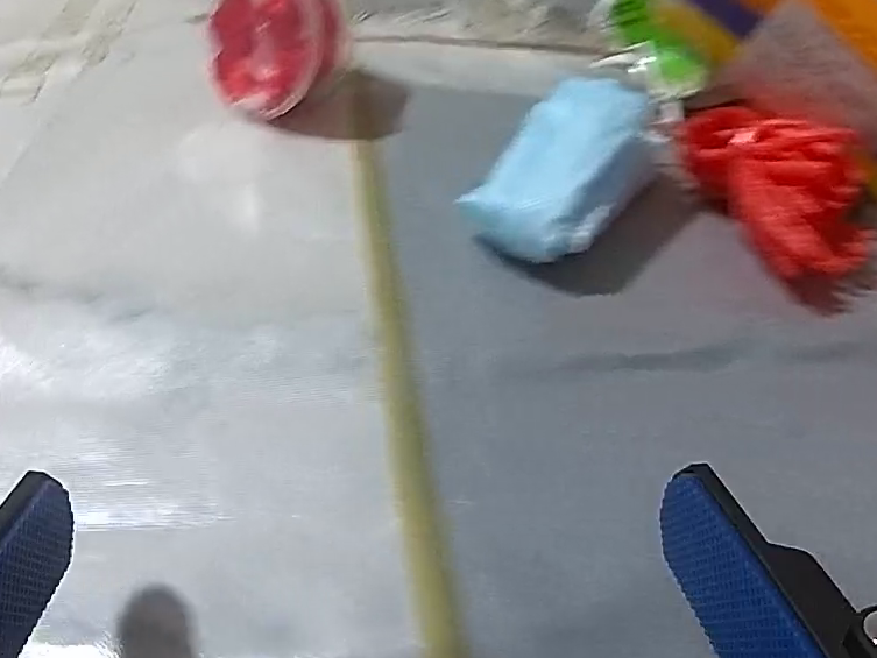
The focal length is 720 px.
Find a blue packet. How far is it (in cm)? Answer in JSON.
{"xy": [560, 186], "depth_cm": 18.0}
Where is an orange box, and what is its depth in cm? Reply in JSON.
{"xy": [834, 18], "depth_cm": 16.5}
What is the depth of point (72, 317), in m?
0.178
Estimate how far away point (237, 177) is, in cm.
22.4
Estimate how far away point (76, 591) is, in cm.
12.2
